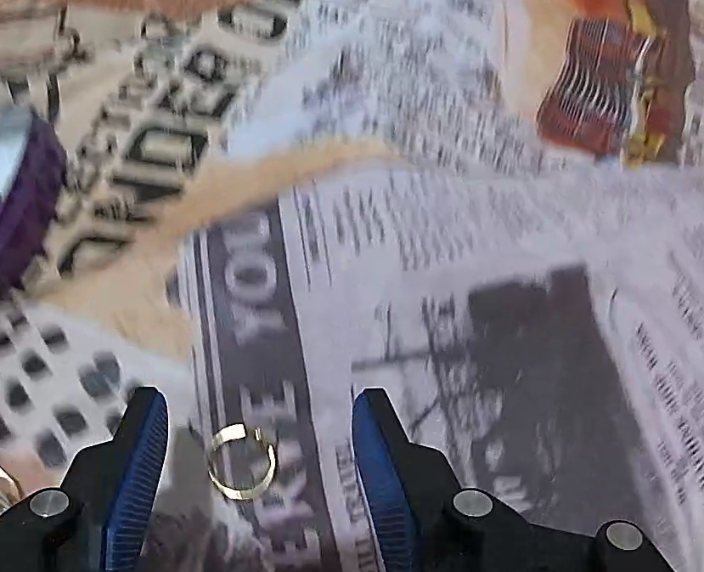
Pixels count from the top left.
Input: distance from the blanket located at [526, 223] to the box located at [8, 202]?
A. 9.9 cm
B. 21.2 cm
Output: B
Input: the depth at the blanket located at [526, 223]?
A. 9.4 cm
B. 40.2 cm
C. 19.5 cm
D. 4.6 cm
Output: C
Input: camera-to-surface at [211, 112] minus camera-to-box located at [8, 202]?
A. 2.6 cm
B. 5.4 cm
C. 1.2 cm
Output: B
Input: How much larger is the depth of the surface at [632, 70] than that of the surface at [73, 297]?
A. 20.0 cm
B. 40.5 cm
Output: A
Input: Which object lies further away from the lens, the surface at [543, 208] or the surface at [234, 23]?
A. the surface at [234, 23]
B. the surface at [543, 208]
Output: A
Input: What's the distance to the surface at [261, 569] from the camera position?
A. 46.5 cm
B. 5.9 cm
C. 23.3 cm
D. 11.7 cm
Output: D
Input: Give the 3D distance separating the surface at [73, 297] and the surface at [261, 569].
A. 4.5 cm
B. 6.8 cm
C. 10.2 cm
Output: C
